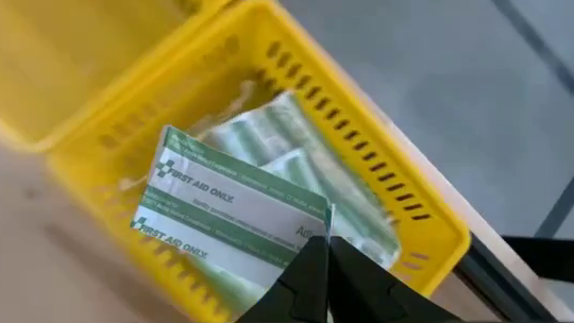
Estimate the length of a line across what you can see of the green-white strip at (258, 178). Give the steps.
Physical size ≈ 7.2 cm
Endpoints: (166, 136), (325, 210)
Size in the image = √((325 − 166)² + (210 − 136)²) = 175 px
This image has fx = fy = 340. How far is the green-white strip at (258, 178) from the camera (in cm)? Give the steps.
Depth = focal length × physical size ÷ size in the image = 340 × 7.2 ÷ 175 = 14.0 cm
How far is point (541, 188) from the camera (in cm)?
97.8
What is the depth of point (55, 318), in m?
0.172
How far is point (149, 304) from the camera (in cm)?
18.3
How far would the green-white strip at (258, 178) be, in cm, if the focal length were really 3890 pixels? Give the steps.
Depth = focal length × physical size ÷ size in the image = 3890 × 7.2 ÷ 175 = 160.0 cm
